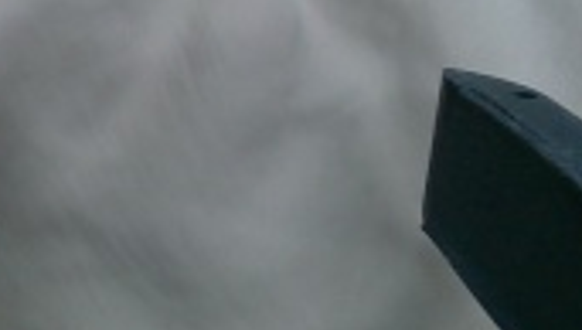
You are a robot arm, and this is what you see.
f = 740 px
The spot at pixel x=93, y=161 has a depth from the camera of 10.7 cm.
The z-distance from the camera to the spot at pixel x=165, y=185 is 10.8 cm.
From the look of it, the spot at pixel x=406, y=130 is 12.2 cm from the camera.
The depth of the spot at pixel x=403, y=229 is 11.2 cm.
Taking depth into account, the spot at pixel x=151, y=171 and the spot at pixel x=93, y=161 are 0.9 cm apart.
